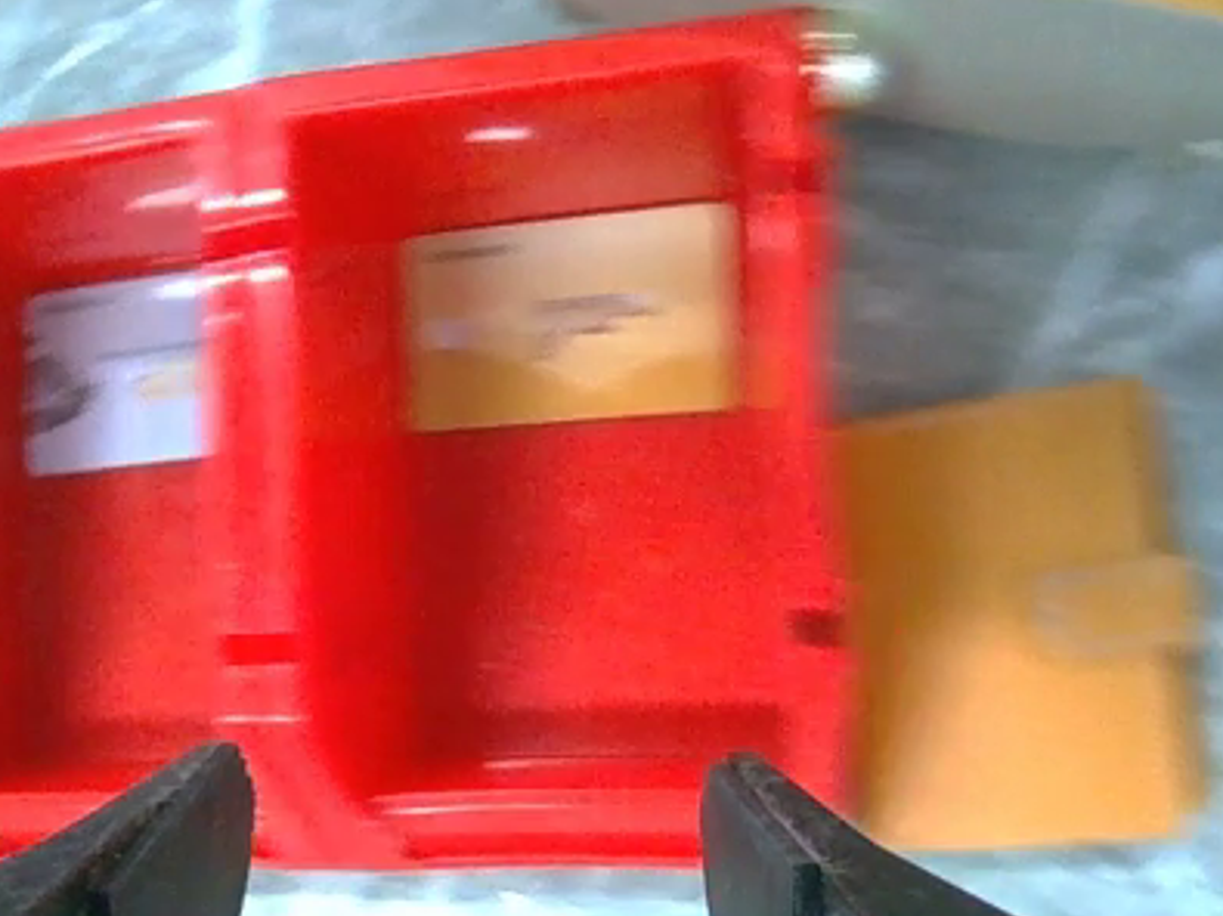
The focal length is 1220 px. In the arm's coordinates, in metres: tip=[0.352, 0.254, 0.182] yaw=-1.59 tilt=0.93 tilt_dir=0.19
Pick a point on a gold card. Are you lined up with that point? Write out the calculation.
Gold card: at (577, 317)
Going straight down, the gripper lands at: (685, 705)
Gap right in the image ~ -0.029 m
Gap up in the image ~ 0.103 m
Image right, in the arm's axes = (cos(yaw), sin(yaw)) = (cos(-1.59), sin(-1.59)) = (-0.019, -1.000)
Image up, in the arm's axes = (-sin(yaw), cos(yaw)) = (1.000, -0.019)
Move = gap right * image right + gap up * image up = -0.029 * (-0.019, -1.000) + 0.103 * (1.000, -0.019) = (0.104, 0.027) m
Goal = tip + move = (0.352, 0.254) + (0.104, 0.027) = (0.456, 0.281) m
Distance to move = sqrt(0.104**2 + 0.027**2) = 0.107 m
Lined up (within 0.02 m)? 0.107 >= 0.02, so no
